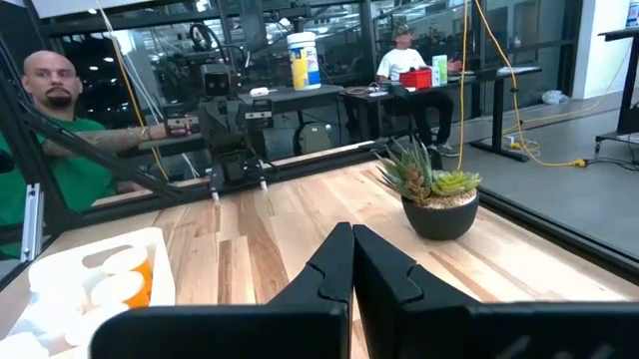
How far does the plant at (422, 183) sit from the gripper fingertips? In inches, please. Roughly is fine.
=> 13 inches in a straight line.
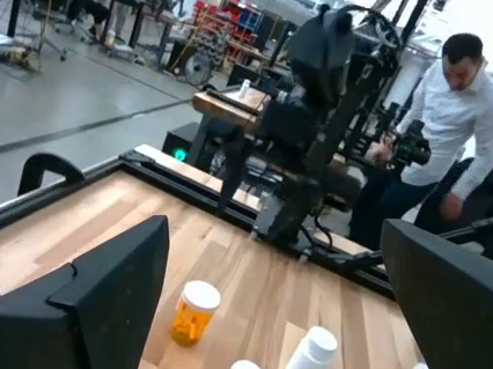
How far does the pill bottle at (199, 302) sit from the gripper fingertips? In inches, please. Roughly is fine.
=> 14 inches in a straight line.
